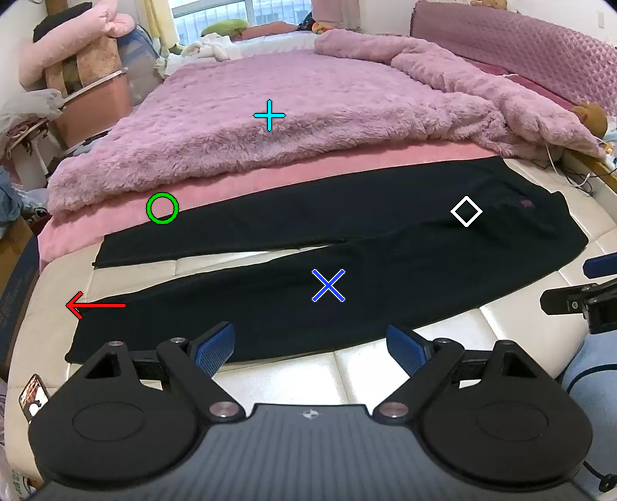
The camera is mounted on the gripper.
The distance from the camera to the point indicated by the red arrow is 15.0 inches.
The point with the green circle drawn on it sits 20.8 inches from the camera.
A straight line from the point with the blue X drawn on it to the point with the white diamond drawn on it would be 9.6 inches long.
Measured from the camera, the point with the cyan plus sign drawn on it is 22.0 inches away.
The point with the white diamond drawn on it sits 15.8 inches from the camera.
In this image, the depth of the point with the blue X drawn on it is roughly 14.6 inches.
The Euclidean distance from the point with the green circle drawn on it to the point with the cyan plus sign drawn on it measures 11.7 inches.
